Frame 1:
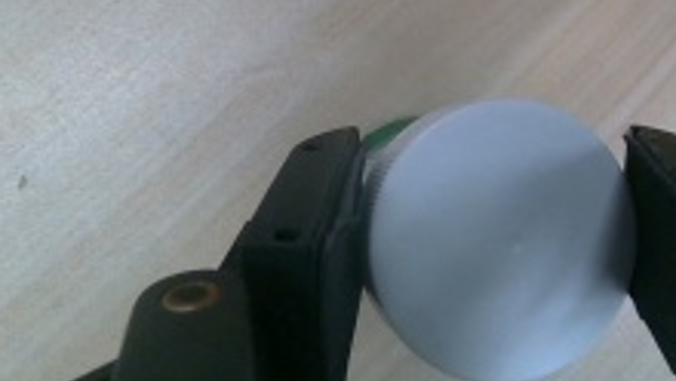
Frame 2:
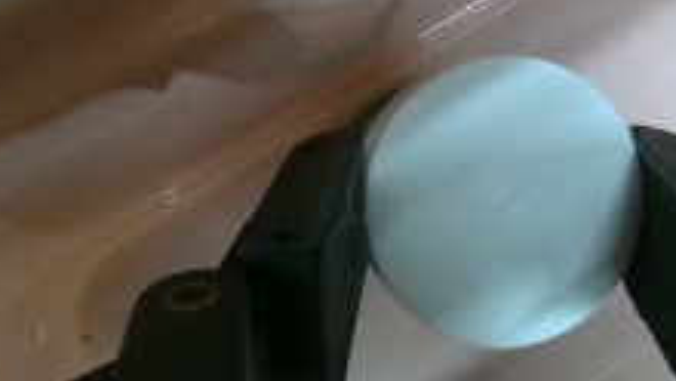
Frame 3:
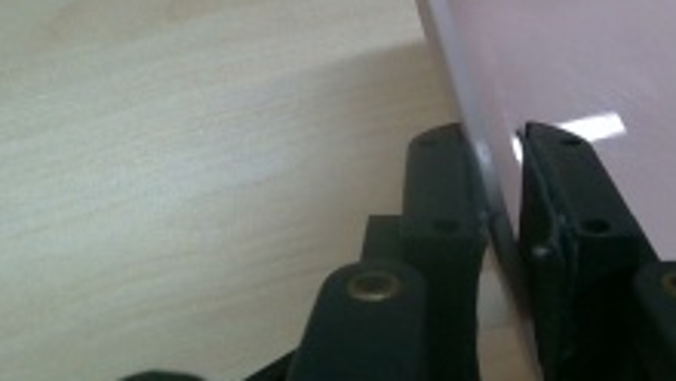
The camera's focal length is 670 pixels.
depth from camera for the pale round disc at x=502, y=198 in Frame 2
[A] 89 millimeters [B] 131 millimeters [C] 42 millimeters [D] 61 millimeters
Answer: A
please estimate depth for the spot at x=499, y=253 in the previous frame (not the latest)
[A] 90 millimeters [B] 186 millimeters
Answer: A
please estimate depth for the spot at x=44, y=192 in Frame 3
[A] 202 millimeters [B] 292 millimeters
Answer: A
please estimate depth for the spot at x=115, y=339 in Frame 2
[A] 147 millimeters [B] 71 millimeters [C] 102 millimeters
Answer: A
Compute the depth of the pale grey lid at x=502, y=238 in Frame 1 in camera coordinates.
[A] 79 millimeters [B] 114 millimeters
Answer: A
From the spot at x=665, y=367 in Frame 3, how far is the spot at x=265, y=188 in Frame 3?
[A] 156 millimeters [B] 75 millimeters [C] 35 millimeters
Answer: A
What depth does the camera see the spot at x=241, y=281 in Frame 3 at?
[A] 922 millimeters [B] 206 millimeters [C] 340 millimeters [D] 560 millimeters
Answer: B
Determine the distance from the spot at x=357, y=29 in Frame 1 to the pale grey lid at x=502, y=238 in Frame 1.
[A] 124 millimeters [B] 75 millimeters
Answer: B
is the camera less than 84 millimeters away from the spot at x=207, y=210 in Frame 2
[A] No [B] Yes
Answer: A
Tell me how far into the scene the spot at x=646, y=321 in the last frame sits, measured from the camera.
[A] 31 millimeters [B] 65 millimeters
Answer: B
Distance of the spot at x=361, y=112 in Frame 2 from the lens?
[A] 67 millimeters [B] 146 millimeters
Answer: B
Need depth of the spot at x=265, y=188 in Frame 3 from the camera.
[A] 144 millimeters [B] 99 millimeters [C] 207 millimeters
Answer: C
